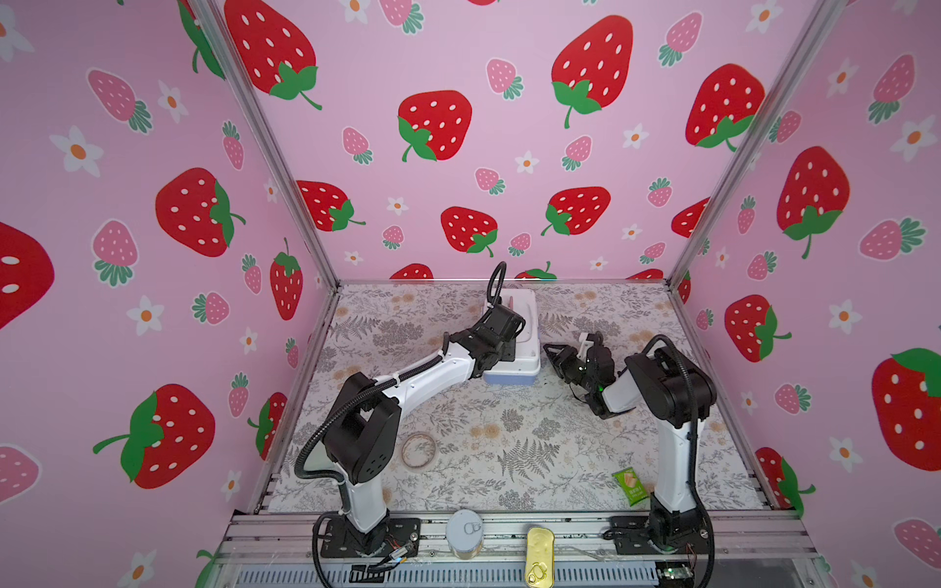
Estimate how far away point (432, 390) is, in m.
0.570
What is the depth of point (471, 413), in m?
0.941
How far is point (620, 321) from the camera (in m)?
1.137
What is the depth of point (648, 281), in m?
1.288
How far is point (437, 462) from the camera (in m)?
0.861
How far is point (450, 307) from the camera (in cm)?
117.1
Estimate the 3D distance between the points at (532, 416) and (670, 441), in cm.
38.0
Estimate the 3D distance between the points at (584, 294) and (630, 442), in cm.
50.7
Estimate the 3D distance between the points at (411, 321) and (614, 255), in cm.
70.8
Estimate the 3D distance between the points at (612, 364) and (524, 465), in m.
0.317
